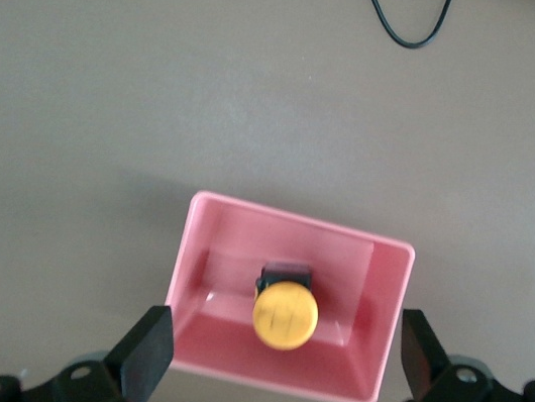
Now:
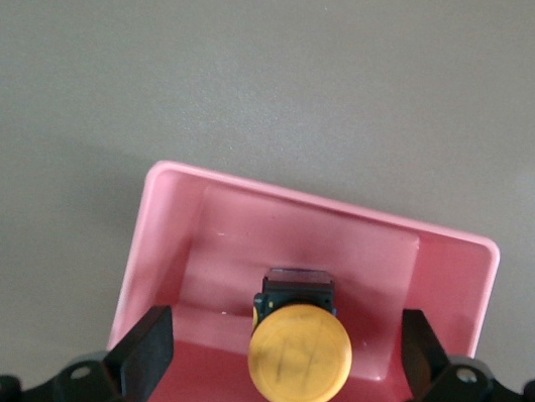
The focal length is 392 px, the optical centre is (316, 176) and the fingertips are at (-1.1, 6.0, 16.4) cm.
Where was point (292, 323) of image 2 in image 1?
[281, 293]
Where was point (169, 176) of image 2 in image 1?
[204, 200]
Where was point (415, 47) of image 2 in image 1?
[373, 106]
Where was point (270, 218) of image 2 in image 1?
[268, 227]
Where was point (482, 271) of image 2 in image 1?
[404, 266]
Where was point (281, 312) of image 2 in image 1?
[273, 286]
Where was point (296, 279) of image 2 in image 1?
[284, 268]
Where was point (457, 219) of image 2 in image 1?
[401, 230]
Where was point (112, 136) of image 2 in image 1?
[155, 166]
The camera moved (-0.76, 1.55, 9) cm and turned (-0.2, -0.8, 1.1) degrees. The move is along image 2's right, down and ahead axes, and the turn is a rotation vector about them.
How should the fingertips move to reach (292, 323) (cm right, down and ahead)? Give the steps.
Same point in image 1: (281, 293)
Lens distortion: small
With the camera's turn undone = (281, 293) rotated by (0.2, 0.8, -1.1) degrees = (289, 292)
Shift in y = 292 - 323 = -31 px
Pixels from centre = 292 - 176 = 116 px
Depth = (focal length · move down - pixels from centre · move ahead) / shift = (392 · 1.55 - 116 · 9) / (-31) = (607.6 - 1044) / (-31) = -436.4 / (-31) = 14.1 cm
Right of the camera = (x - centre x) · depth / focal length = (292 - 316) · 14.1 / 392 = -0.9 cm
Down from the camera = (y - centre y) · depth / focal length = (323 - 176) · 14.1 / 392 = 5.3 cm
Offset = (right, down, depth) - fingertips = (-0.9, 5.3, 14.1) - (-1.1, 6.0, 16.4) = (0.2, -0.7, -2.3) cm
Between the fingers? maybe
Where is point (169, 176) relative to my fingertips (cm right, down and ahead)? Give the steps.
Same point in image 1: (204, 200)
Lens distortion: small
With the camera's turn undone = (204, 200) rotated by (0.2, 0.8, -1.1) degrees = (210, 201)
Shift in x = 210 - 169 = 41 px
Pixels from centre = 210 - 316 = -106 px
Depth = (focal length · move right - pixels from centre · move ahead) / shift = (392 · (-0.76) - (-106) · 9) / 41 = (-297.92 - (-954)) / 41 = 656.08 / 41 = 16.0 cm
Right of the camera = (x - centre x) · depth / focal length = (169 - 316) · 16.0 / 392 = -6.0 cm
Down from the camera = (y - centre y) · depth / focal length = (176 - 176) · 16.0 / 392 = 0.0 cm
Offset = (right, down, depth) - fingertips = (-6.0, 0.0, 16.0) - (-1.1, 6.0, 16.4) = (-4.9, -6.0, -0.4) cm
Between the fingers? no
